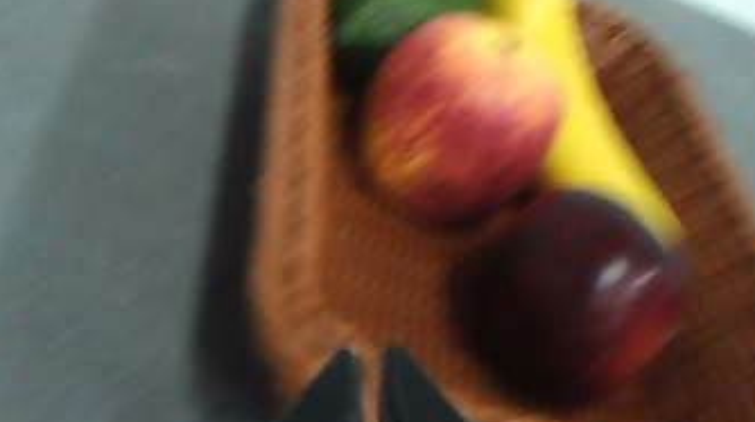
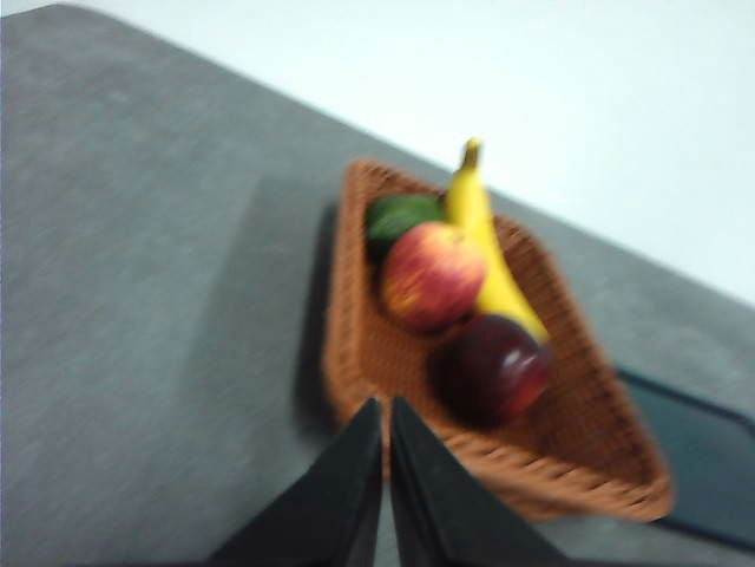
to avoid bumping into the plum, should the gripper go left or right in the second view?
Left.
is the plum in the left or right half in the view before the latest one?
Right.
